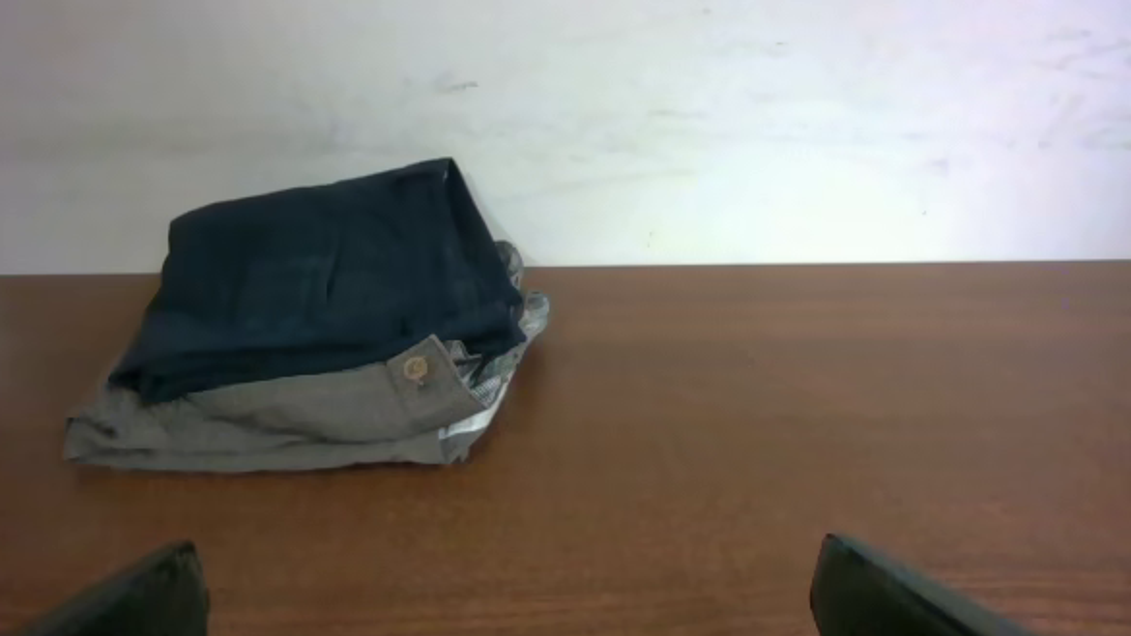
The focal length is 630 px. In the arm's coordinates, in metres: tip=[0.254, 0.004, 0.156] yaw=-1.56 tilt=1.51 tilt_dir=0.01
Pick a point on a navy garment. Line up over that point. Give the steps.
Navy garment: pixel (316, 273)
Where the gripper would land: below the picture
Error right in the picture ~ -0.140 m
Error up in the picture ~ 0.346 m
Picture right, in the arm's axes = (cos(yaw), sin(yaw)) = (cos(-1.56), sin(-1.56)) = (0.011, -1.000)
Picture up, in the arm's axes = (-sin(yaw), cos(yaw)) = (1.000, 0.011)
Move = error right * picture right + error up * picture up = -0.140 * (0.011, -1.000) + 0.346 * (1.000, 0.011) = (0.344, 0.144) m
New position = tip + move = (0.254, 0.004) + (0.344, 0.144) = (0.598, 0.148) m
Distance to move = sqrt(0.344**2 + 0.144**2) = 0.373 m
Lined up before moving (within 0.02 m)? 0.373 >= 0.02, so no
